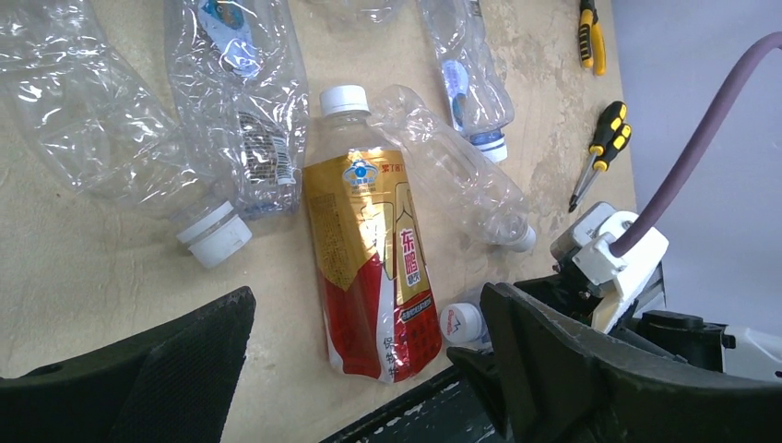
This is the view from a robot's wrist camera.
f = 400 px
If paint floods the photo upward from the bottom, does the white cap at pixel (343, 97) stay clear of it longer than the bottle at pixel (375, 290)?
Yes
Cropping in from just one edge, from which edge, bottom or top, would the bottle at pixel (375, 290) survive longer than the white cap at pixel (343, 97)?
Top
